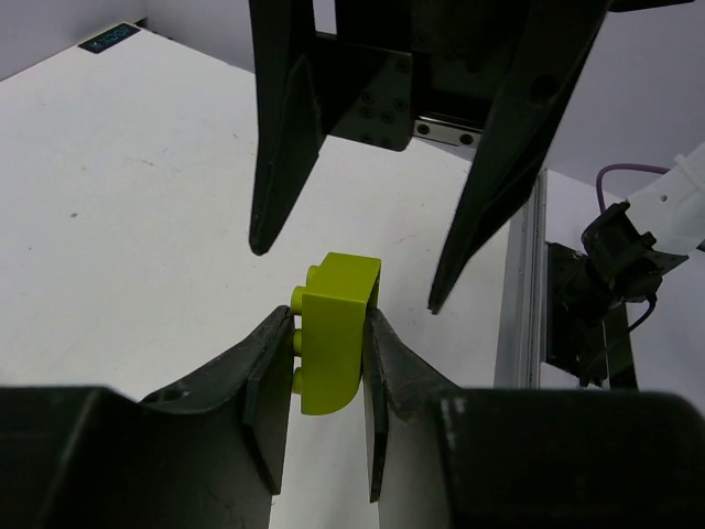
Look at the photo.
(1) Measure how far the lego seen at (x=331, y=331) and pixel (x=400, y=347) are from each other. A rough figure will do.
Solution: 3 centimeters
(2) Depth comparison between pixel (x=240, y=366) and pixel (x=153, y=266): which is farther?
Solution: pixel (x=153, y=266)
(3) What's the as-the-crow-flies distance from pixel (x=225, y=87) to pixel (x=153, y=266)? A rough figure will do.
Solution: 36 centimeters
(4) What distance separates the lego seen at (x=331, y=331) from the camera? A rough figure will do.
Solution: 13 centimeters
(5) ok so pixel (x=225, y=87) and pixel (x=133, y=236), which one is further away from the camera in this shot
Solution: pixel (x=225, y=87)
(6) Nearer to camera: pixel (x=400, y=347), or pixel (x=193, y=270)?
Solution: pixel (x=400, y=347)
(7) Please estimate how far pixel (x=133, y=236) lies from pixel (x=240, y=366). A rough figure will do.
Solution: 42 centimeters
